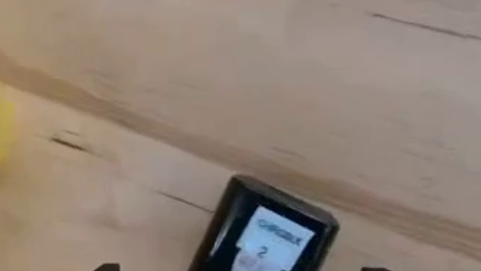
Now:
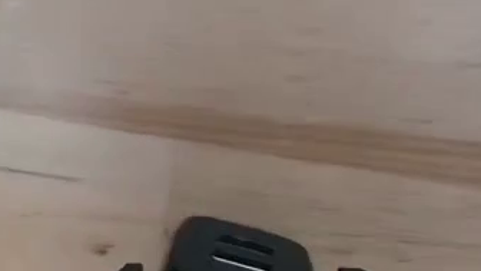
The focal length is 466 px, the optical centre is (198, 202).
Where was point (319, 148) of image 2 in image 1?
[425, 232]
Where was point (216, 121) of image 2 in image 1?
[351, 195]
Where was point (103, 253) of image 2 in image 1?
out of view
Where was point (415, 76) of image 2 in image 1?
out of view
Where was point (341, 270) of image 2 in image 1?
on the gripper
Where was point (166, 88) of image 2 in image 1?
[319, 163]
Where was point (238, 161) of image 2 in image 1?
[360, 228]
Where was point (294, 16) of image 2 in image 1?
[425, 135]
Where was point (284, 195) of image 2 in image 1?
[390, 262]
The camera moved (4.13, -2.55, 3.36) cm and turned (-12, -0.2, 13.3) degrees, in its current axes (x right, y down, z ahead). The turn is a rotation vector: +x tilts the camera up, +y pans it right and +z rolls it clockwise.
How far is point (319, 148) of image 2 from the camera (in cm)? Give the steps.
In image 1: (425, 232)
Lens distortion: small
Without the rotation = (425, 232) rotated by (12, 0.2, -13.3) degrees = (421, 80)
Parallax in x = 421 − 319 = 102 px
Pixels from centre = 421 − 198 = 223 px
Depth = (focal length × move right − pixels from centre × move ahead) ÷ parallax = (466 × 4.13 − 223 × 3.36) ÷ 102 = (1924.58 − 749.28) ÷ 102 = 1175.3 ÷ 102 = 11.5 cm
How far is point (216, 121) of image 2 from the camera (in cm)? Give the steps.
In image 1: (351, 195)
Lens distortion: small
Without the rotation = (351, 195) rotated by (12, 0.2, -13.3) degrees = (341, 59)
Parallax in x = 341 − 216 = 125 px
Pixels from centre = 341 − 198 = 143 px
Depth = (focal length × move right − pixels from centre × move ahead) ÷ parallax = (466 × 4.13 − 143 × 3.36) ÷ 125 = (1924.58 − 480.48) ÷ 125 = 1444.1 ÷ 125 = 11.6 cm
